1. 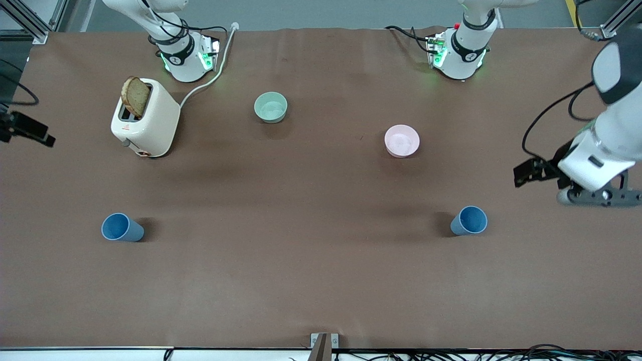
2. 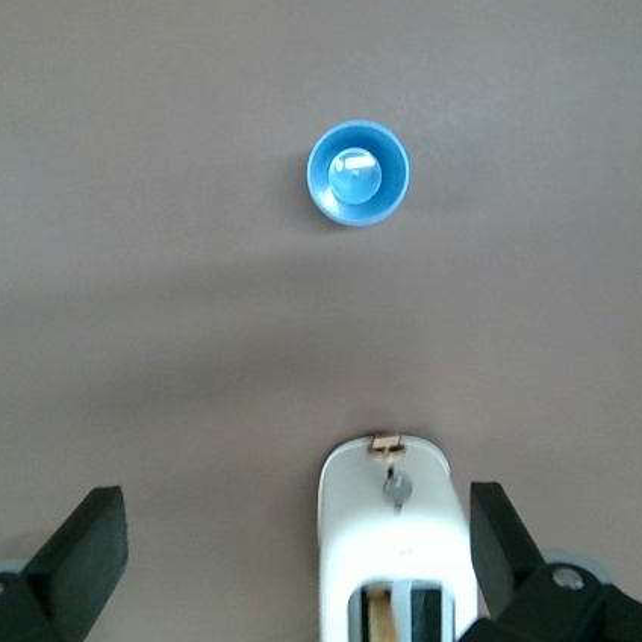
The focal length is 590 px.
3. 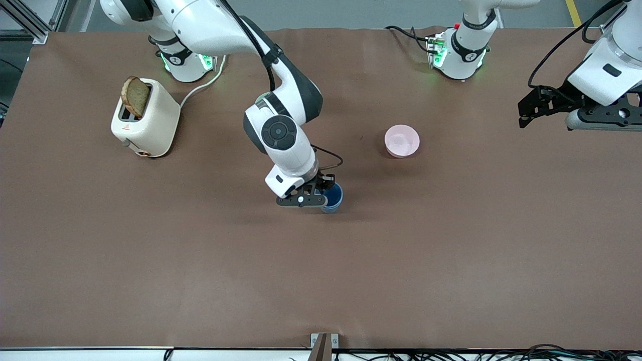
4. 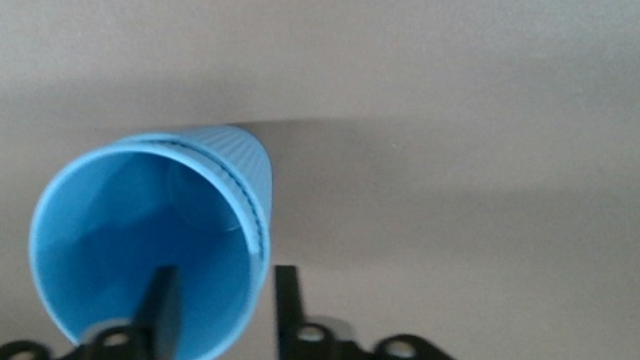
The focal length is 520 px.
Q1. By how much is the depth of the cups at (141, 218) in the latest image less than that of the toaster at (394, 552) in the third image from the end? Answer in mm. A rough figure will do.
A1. 203

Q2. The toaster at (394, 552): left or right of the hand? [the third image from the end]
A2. right

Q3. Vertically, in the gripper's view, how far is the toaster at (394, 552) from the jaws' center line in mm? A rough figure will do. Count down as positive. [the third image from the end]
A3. +184

